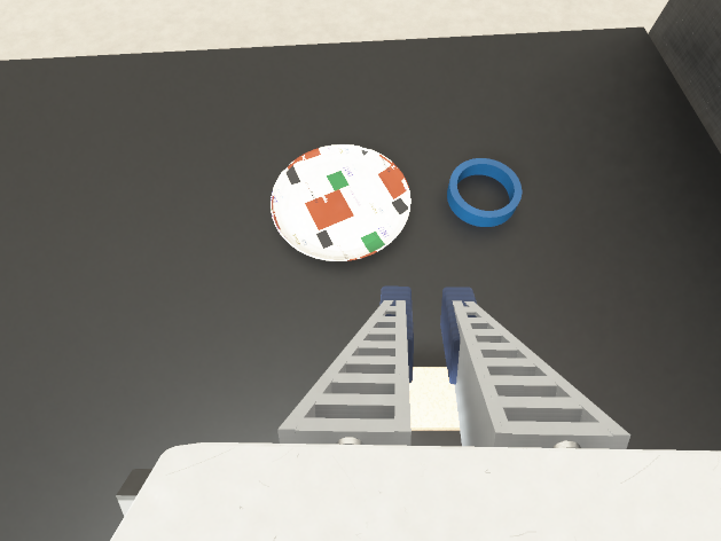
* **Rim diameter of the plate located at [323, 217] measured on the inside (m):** 0.18 meters
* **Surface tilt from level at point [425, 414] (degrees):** 0 deg
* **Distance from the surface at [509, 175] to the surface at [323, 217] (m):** 0.25 meters
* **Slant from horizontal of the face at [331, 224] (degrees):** 0 deg
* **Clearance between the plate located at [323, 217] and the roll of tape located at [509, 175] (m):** 0.05 meters
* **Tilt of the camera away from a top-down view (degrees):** 25 deg
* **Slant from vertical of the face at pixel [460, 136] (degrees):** 90 deg
